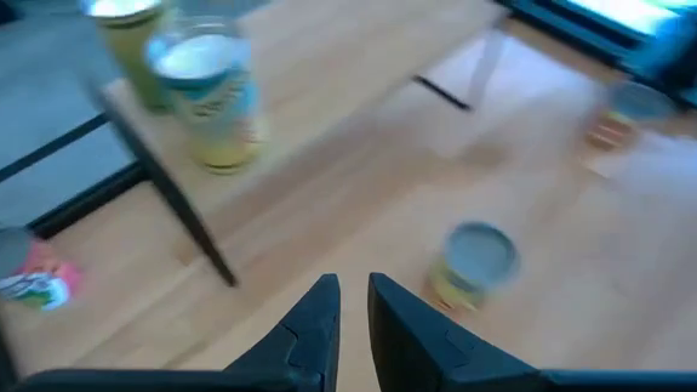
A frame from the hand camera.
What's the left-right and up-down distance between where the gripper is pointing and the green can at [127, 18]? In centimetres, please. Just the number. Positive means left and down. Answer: 15.0, -10.0
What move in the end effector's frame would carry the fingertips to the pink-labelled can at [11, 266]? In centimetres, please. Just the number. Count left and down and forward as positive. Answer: 30.6, 11.5, 24.5
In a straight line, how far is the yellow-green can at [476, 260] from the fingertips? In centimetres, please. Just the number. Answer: 28.1
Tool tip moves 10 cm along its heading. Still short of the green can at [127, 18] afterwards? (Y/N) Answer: Y.
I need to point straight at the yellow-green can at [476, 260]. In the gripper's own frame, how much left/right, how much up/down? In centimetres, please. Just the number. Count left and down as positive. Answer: -13.8, 9.8
